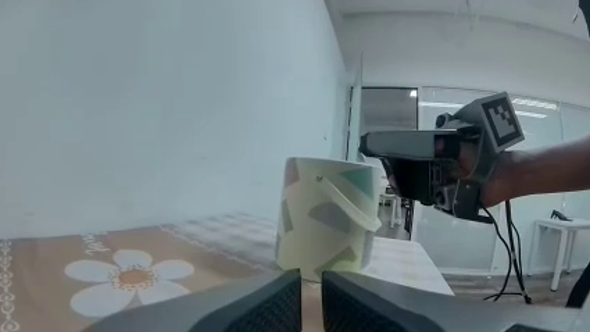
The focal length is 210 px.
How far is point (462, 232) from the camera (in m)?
2.40
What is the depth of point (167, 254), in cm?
28.9
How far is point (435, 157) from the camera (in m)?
0.21
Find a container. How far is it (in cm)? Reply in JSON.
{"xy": [325, 220], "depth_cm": 29.9}
